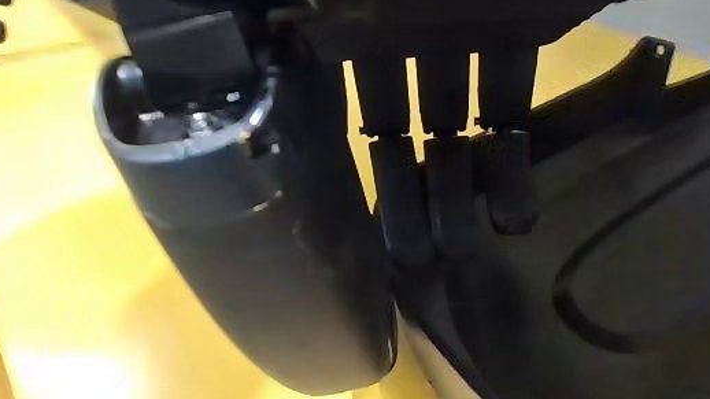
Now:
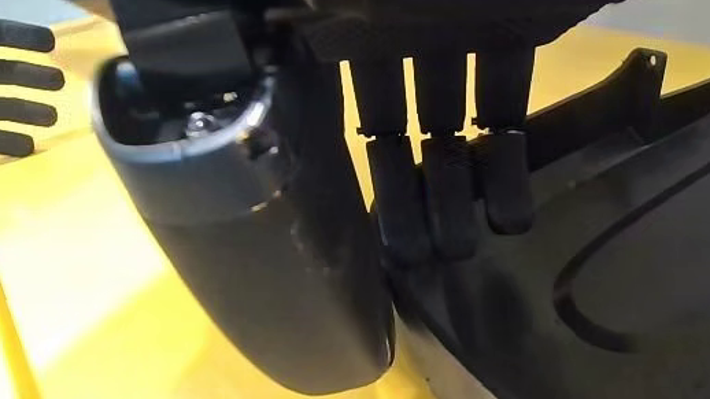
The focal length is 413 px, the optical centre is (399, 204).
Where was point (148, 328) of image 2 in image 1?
[74, 252]
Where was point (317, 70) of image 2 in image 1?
on the gripper
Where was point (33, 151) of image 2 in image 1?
out of view
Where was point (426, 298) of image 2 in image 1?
on the gripper
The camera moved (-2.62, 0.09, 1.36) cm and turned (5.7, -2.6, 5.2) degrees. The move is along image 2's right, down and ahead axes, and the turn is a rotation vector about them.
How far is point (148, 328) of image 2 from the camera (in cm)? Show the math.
In image 1: (74, 252)
Lens distortion: small
With the camera's turn undone = (74, 252) rotated by (-5.7, 2.6, -5.2) degrees = (105, 320)
Disparity in x = 105 - 148 = -43 px
Pixels from centre = 105 - 399 = -294 px
Depth = (focal length * move right - pixels from centre * move ahead) / disparity = (413 * (-2.62) - (-294) * 1.36) / (-43) = (-1082.06 - (-399.84)) / (-43) = -682.22 / (-43) = 15.9 cm
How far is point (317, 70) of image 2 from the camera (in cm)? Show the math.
In image 1: it moves with the camera, so can't triangulate
Estimated depth: about 6.8 cm
